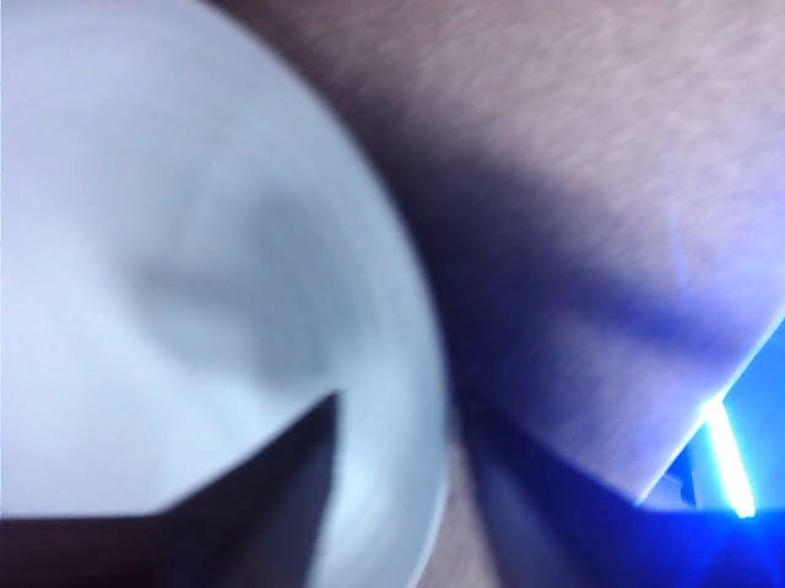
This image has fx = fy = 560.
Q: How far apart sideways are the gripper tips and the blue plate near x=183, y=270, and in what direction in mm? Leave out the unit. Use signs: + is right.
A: -57
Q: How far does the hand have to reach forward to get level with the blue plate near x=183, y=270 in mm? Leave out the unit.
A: 24
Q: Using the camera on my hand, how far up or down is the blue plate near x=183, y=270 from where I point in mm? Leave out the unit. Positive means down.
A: -27
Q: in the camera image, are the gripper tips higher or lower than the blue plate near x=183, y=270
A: lower
